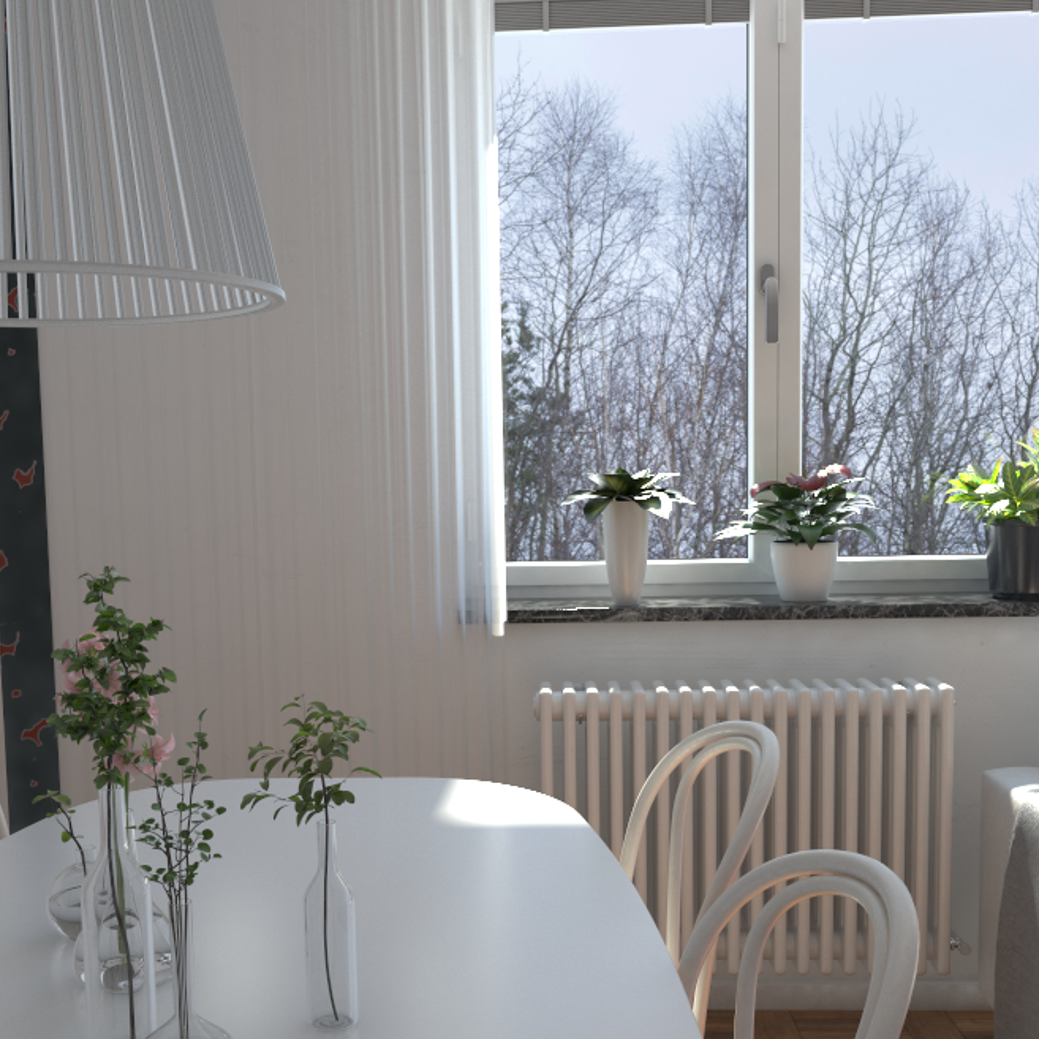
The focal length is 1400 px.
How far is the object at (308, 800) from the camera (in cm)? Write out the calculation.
Opposite edges: (346, 714), (317, 1025)
True span ≈ 28.2 cm
Apparent span = √((346 − 317)² + (1025 − 714)²) = 312 px
Distance from the camera = focal length × true span / apparent span = 1400 × 28.2 / 312 = 126.5 cm
